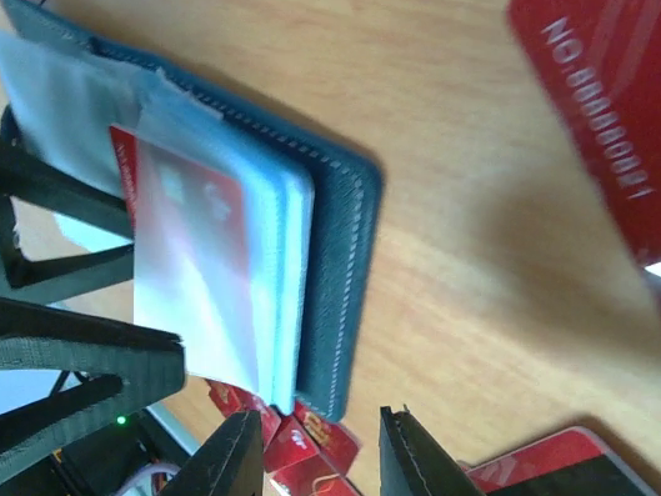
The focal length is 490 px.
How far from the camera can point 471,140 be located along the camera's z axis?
84 millimetres

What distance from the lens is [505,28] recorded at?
0.234 feet

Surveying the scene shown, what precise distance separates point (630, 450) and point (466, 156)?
0.063 meters

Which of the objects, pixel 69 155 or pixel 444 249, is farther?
pixel 69 155

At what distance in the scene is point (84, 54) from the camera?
0.151 metres

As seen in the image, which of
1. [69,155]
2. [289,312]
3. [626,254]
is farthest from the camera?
[69,155]

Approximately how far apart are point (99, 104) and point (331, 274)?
0.090 meters

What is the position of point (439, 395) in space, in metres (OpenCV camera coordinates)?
(0.028, 0.037, 0.124)

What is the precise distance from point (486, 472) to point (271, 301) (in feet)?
0.232

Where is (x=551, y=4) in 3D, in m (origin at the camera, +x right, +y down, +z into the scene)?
(0.029, -0.032, 0.066)

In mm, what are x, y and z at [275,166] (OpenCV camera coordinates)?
(-12, -18, 111)

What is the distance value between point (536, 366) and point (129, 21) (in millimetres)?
139

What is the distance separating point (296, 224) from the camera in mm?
114

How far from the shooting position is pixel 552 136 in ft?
0.243

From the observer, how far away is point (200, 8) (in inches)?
4.53

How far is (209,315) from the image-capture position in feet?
0.525

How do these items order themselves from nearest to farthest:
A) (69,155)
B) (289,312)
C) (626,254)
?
(626,254), (289,312), (69,155)

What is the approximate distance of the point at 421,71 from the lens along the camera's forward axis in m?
0.084

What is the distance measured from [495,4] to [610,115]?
0.022 meters

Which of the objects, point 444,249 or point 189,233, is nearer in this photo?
point 444,249

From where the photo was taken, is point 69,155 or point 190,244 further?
point 69,155

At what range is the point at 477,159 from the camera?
0.277 feet

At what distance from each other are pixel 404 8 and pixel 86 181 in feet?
0.444
